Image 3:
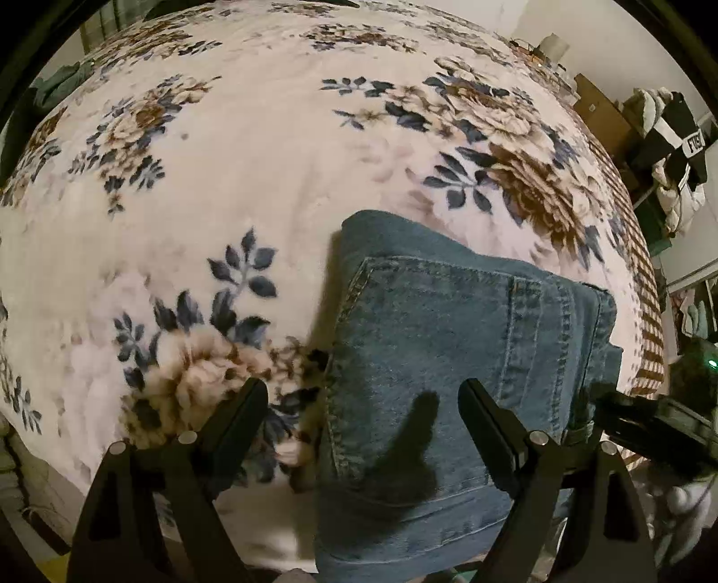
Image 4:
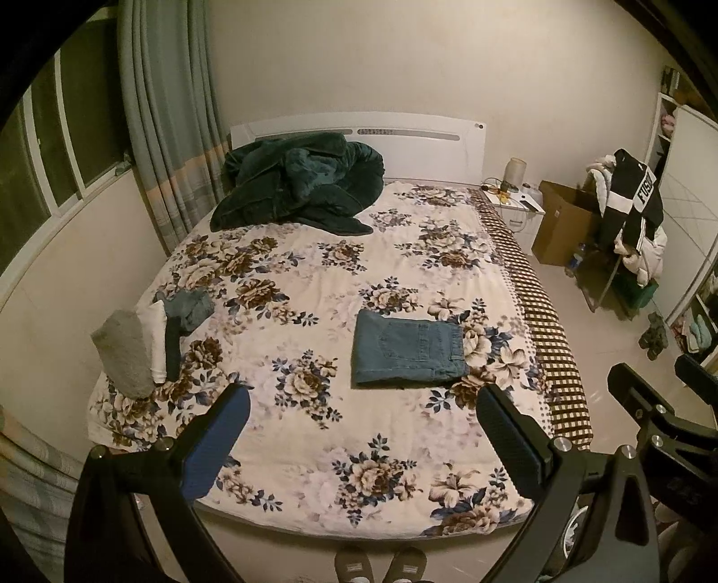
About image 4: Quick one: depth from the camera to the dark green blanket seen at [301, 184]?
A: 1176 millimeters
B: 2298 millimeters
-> A: 1176 millimeters
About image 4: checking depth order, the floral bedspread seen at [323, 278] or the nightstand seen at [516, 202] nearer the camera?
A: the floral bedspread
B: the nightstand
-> A: the floral bedspread
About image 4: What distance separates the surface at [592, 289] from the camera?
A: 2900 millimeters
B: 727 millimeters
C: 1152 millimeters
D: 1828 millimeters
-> D: 1828 millimeters
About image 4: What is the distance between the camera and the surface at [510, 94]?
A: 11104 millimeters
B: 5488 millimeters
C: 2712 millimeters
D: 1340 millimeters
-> D: 1340 millimeters
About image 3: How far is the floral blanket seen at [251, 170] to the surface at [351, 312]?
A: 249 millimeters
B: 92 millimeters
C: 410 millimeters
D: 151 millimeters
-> D: 151 millimeters
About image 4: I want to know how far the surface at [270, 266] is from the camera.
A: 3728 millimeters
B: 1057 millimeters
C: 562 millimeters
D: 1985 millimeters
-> B: 1057 millimeters
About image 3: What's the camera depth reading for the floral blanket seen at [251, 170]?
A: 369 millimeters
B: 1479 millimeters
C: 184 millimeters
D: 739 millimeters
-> C: 184 millimeters
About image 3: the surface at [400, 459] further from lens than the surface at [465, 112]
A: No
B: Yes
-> A: No
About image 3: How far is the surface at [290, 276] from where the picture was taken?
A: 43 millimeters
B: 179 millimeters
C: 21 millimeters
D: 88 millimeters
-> B: 179 millimeters
